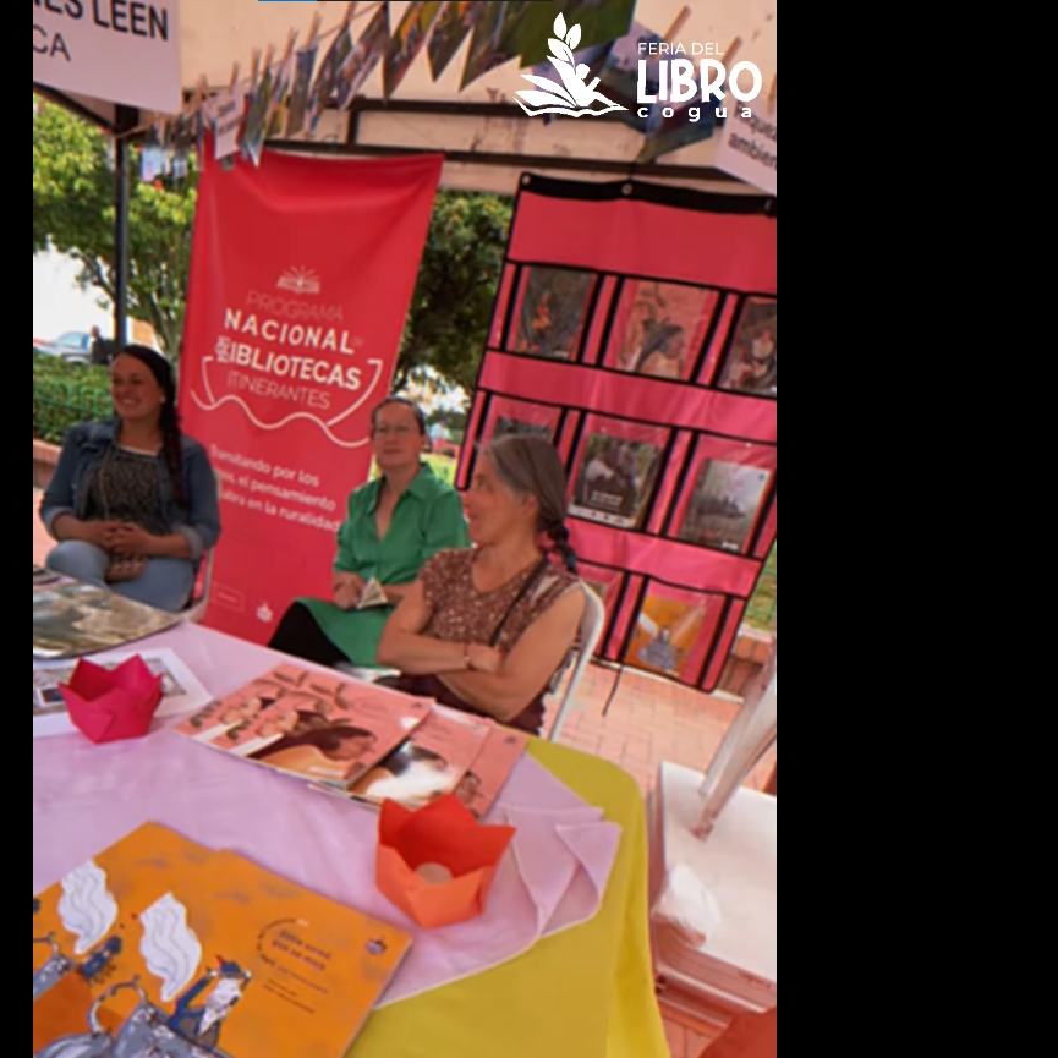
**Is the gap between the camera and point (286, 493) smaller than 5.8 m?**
yes

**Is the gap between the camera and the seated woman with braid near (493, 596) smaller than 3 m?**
yes

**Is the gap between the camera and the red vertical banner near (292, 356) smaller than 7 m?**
yes

